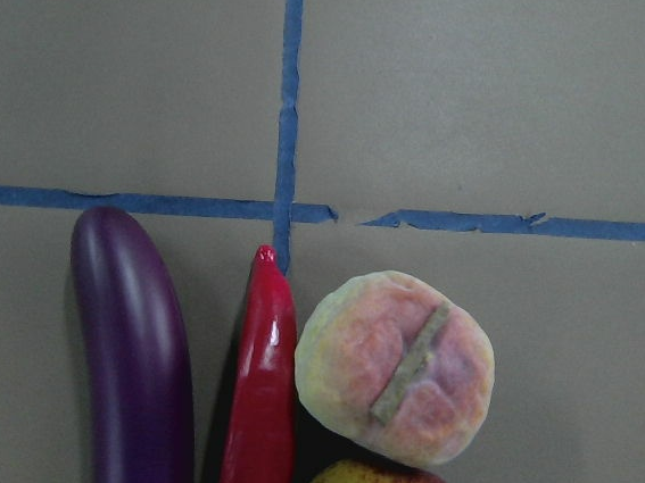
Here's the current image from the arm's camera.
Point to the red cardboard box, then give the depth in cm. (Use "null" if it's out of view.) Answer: null
Do you have the eggplant in sight? Reply YES or NO. Answer: YES
what's the real distance the spot at x=124, y=96 to the spot at x=269, y=206
I need it in cm. A rough figure will do. Leave out the unit. Answer: 10
How far apart are the spot at x=597, y=471 and the spot at x=295, y=36 in real space, point to point (cm)? A rough figure will do. Leave out the unit. Answer: 27
